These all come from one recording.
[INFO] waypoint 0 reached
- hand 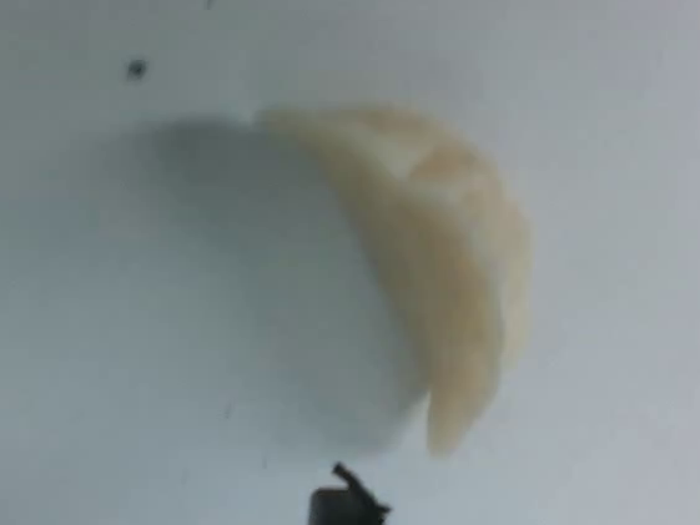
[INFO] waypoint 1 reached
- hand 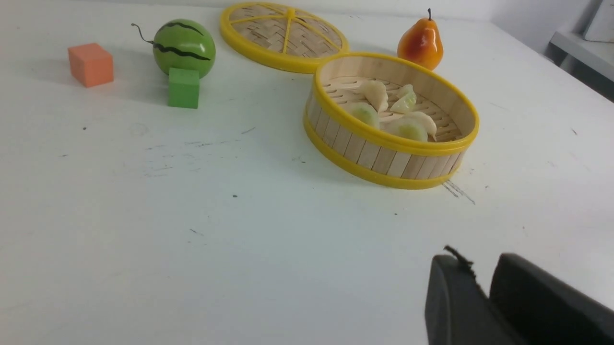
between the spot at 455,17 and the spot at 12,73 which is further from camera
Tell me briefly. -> That would be the spot at 455,17.
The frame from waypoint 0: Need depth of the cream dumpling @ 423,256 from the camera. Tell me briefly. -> The cream dumpling @ 423,256 sits about 0.183 m away.
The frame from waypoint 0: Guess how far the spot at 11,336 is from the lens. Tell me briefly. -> Depth: 0.172 m.
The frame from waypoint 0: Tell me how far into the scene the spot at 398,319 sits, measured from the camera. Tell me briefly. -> Close to 0.188 m.
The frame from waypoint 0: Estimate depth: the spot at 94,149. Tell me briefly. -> Its depth is about 0.173 m.
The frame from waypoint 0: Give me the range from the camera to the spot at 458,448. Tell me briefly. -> It's roughly 0.192 m from the lens.
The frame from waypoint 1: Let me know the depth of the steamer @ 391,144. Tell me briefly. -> It's roughly 0.482 m from the lens.
